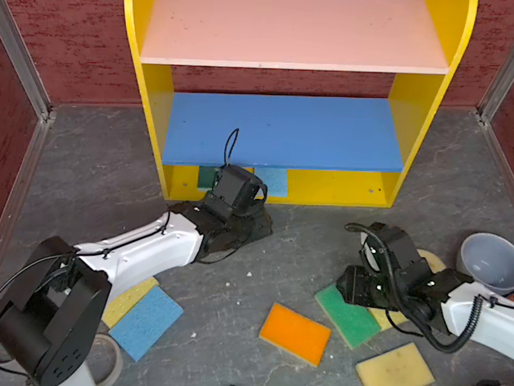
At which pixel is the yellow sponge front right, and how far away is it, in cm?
(387, 376), 80.5 cm
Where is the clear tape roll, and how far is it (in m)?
(119, 360), 0.817 m
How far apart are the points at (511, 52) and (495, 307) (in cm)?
78.0
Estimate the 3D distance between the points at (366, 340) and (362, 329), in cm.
1.9
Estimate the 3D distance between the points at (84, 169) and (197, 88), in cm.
35.3
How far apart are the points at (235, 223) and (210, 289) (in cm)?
24.2
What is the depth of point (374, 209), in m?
1.04
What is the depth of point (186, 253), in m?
0.62
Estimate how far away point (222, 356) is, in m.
0.84
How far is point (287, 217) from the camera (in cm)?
102.7
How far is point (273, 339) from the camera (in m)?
0.85
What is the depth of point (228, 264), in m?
0.95
